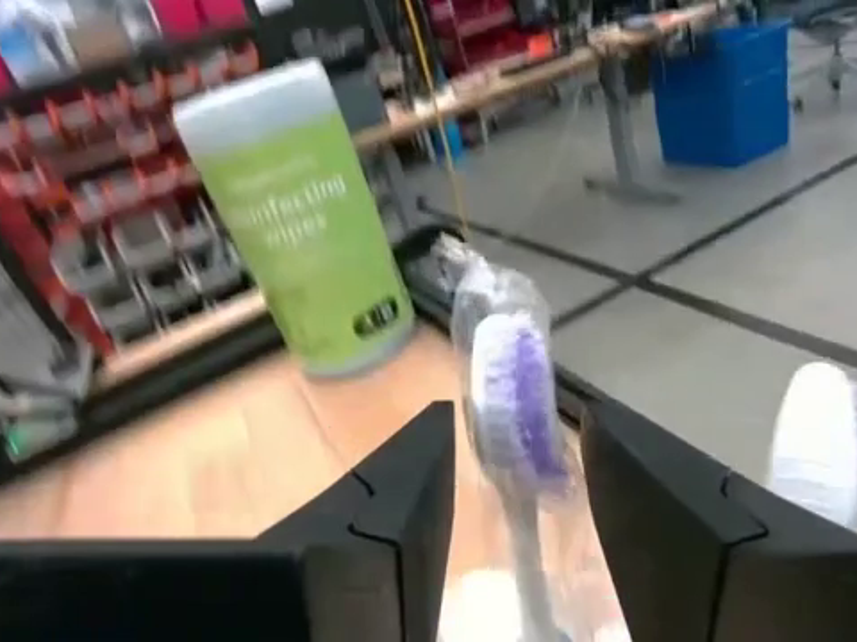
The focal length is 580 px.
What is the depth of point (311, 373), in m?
0.451
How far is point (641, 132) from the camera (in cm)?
356.3
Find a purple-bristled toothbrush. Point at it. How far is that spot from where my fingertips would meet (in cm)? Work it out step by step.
Where the fingertips would meet: pixel (517, 421), depth: about 10.9 cm
Purple-bristled toothbrush: pixel (513, 368), depth: about 10.8 cm
Forward = object depth - fingertip depth = 10.8 - 10.9 = -0.1 cm
Right of the fingertips: about -0.1 cm
Down from the fingertips: about -1.0 cm
Straight-line distance = sqrt(forward^2 + right^2 + down^2) = sqrt((-0.1)^2 + (-0.1)^2 + (-1.0)^2) = 1.0 cm
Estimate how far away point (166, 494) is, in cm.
37.9
